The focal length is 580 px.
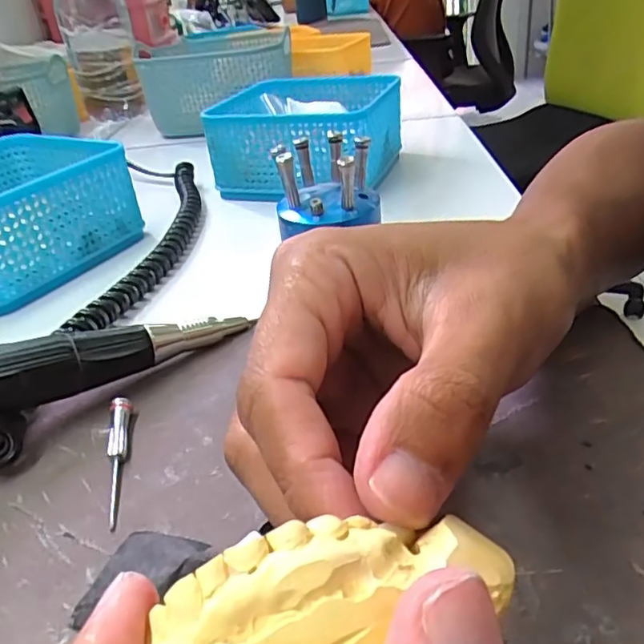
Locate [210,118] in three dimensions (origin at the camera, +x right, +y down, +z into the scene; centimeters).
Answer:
(-8.2, -15.0, 42.3)

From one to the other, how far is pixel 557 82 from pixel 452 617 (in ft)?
5.372

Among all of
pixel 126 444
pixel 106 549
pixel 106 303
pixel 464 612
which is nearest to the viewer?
pixel 464 612

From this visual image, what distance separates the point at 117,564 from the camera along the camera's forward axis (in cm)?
17.8

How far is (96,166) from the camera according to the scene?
0.359 metres

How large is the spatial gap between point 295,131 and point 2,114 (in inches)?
11.52

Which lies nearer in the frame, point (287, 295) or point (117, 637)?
point (117, 637)

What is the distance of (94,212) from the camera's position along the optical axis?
14.52 inches

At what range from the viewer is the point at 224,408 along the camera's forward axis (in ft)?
0.782

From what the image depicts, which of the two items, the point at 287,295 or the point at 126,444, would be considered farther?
the point at 126,444

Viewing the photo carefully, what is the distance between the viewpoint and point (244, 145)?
42.0 cm

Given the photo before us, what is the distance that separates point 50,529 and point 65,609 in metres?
0.033

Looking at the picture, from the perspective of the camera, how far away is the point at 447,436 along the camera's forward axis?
0.363 ft

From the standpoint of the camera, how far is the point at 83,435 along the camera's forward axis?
0.234 metres

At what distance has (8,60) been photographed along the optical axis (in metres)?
0.813

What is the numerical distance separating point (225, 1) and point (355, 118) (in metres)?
1.529

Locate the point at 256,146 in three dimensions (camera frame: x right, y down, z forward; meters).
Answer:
(-0.047, -0.127, 0.417)

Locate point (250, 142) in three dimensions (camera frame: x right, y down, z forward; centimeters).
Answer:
(-5.2, -12.9, 41.7)

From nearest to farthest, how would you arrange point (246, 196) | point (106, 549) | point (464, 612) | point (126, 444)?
point (464, 612) → point (106, 549) → point (126, 444) → point (246, 196)

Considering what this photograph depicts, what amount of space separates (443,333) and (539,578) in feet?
0.278

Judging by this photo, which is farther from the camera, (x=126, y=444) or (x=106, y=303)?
(x=106, y=303)

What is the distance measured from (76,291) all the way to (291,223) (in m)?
0.149

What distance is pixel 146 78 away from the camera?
2.014 feet
